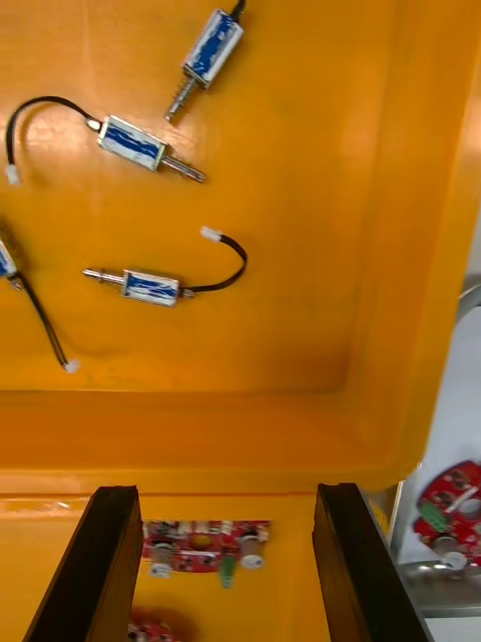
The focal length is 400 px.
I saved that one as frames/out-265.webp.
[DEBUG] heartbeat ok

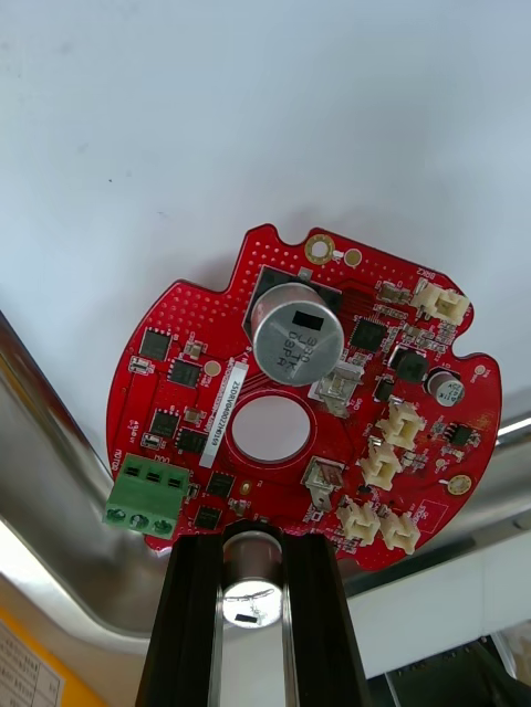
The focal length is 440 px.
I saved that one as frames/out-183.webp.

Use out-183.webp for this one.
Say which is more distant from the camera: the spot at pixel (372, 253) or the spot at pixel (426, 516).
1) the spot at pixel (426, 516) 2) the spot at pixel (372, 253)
1

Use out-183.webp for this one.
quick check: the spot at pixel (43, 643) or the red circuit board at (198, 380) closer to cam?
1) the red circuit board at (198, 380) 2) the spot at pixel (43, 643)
1

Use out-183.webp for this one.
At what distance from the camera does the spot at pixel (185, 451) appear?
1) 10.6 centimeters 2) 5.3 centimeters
1

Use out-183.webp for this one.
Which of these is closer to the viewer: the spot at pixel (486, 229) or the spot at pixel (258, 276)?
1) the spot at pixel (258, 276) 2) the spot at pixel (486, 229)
1

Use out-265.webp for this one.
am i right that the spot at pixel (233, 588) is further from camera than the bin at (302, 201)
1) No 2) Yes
2

